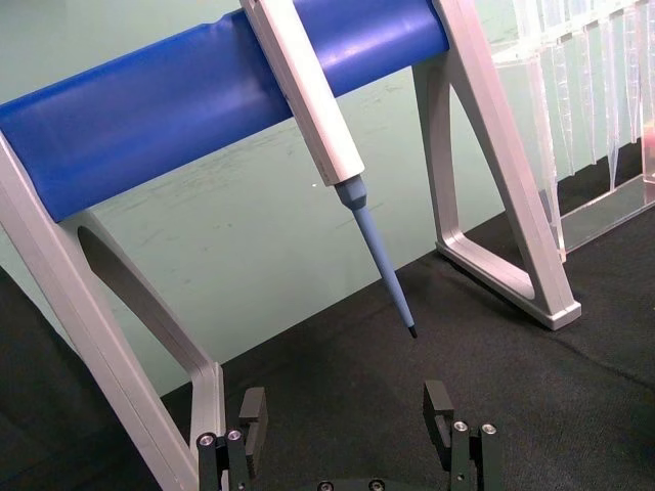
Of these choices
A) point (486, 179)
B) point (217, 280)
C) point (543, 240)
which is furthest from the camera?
point (486, 179)

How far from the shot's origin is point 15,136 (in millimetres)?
221

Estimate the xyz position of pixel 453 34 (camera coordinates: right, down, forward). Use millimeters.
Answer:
(77, -127, 248)

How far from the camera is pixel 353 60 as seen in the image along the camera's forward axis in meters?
0.239

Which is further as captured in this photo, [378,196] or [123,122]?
[378,196]

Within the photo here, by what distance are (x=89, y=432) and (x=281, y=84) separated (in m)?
0.608

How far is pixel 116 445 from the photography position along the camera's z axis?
366 mm

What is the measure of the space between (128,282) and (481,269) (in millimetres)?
295

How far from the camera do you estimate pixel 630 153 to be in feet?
1.442

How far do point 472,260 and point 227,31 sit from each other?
27.7 centimetres

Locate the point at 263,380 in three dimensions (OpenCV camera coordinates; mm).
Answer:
(-59, 128, 365)

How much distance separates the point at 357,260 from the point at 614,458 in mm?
582

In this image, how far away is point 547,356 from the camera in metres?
0.276

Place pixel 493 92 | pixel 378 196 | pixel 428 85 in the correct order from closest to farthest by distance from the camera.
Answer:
1. pixel 493 92
2. pixel 428 85
3. pixel 378 196

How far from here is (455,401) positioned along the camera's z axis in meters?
0.272

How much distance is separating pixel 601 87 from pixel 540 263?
25.48 inches

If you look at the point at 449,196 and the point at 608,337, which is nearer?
the point at 608,337

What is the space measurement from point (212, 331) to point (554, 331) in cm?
57.8

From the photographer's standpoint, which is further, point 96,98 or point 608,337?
point 608,337

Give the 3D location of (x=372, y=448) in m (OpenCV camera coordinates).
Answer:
(0.028, 0.138, 0.263)

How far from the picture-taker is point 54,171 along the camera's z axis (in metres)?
0.226

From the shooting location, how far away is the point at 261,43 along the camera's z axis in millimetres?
215

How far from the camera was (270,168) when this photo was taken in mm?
666
